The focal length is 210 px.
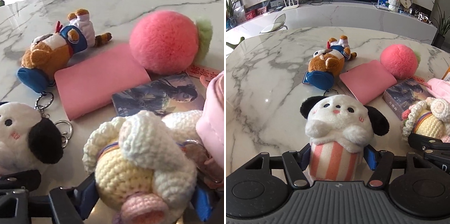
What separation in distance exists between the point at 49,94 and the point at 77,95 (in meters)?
0.058

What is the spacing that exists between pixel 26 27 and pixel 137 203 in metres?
0.451

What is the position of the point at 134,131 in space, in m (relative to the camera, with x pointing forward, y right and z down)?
(0.108, 0.011, 0.010)

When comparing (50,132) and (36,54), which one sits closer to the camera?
(50,132)

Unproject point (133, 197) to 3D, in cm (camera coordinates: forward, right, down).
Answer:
(10.8, 1.0, 4.5)

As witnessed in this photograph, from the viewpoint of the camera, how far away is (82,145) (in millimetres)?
226

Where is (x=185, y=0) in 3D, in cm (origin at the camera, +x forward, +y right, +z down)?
(37.4, 13.8, -22.7)

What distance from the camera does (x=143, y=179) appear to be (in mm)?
110

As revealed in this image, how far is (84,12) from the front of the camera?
0.284m

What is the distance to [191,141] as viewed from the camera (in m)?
0.125

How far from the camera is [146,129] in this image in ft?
0.346

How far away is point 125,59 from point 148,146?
17.4cm

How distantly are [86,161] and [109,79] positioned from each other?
12.8 centimetres

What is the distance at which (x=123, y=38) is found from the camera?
1.061ft

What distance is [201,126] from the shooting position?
0.125 m

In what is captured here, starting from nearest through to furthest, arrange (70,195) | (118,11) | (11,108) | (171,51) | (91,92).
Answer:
1. (70,195)
2. (11,108)
3. (171,51)
4. (91,92)
5. (118,11)

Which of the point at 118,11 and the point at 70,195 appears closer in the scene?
the point at 70,195

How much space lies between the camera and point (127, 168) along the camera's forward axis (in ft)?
0.368

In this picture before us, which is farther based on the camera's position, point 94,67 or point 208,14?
point 208,14

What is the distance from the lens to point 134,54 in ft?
0.796

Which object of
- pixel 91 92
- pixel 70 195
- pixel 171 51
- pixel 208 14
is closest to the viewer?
pixel 70 195

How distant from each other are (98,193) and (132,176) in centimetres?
2.5

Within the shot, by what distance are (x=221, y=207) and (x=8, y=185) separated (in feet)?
0.440
